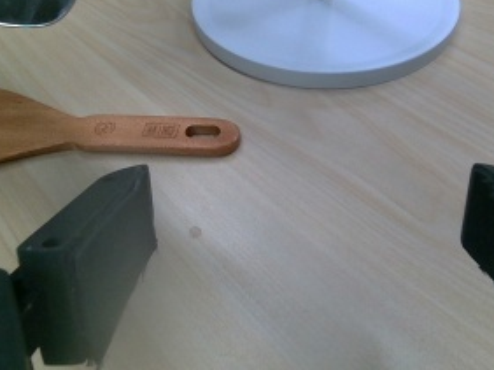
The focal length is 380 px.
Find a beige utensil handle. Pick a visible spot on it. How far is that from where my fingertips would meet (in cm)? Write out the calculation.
Where the fingertips would meet: at (304, 181), depth ~ 11.2 cm
Beige utensil handle: at (170, 135), depth ~ 21.4 cm
Forward = object depth - fingertip depth = 21.4 - 11.2 = 10.2 cm
Right of the fingertips ~ -6.7 cm
Down from the fingertips ~ -2.0 cm
Distance = sqrt(forward**2 + right**2 + down**2) = sqrt(10.2**2 + (-6.7)**2 + (-2.0)**2) = 12.4 cm
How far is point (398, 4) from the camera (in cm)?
28.7
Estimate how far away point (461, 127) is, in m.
0.22
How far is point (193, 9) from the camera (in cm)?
29.2
